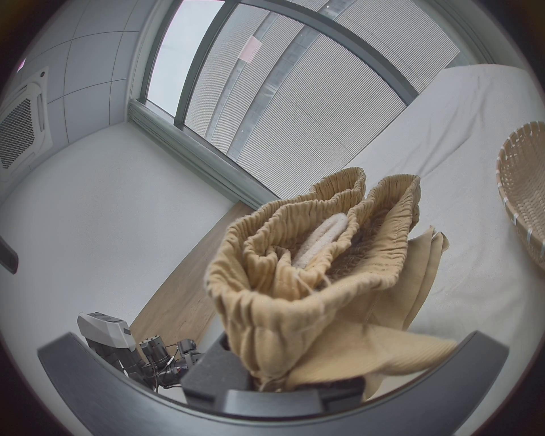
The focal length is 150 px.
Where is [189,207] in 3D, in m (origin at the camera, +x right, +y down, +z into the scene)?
(-0.754, -0.102, 1.247)

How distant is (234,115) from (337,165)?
39.42 inches

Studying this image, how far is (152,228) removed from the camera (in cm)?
95.6

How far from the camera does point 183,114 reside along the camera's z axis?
124.0cm

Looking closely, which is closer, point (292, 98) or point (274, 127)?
point (292, 98)

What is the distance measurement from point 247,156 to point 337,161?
823 mm

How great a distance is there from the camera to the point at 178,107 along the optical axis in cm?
117.8

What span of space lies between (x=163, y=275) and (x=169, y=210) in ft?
1.829

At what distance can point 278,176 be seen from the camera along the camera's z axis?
53.61 inches

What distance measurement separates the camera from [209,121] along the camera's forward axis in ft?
4.079

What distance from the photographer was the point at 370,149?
2.417ft

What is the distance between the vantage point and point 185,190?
131.1 centimetres

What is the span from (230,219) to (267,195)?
0.408m

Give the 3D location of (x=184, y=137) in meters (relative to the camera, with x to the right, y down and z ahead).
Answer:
(-0.873, -0.809, 1.236)

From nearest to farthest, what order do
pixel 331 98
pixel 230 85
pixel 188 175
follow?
pixel 331 98 < pixel 230 85 < pixel 188 175

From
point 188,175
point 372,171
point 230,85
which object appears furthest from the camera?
point 188,175

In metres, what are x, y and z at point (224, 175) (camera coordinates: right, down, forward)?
(-0.455, -0.412, 1.339)

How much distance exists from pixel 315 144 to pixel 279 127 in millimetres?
324

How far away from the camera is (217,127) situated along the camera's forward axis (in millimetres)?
1267

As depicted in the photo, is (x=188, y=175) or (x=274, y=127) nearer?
(x=274, y=127)

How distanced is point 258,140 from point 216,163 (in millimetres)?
445

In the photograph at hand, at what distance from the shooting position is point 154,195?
1.101 metres

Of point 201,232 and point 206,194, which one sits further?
point 206,194
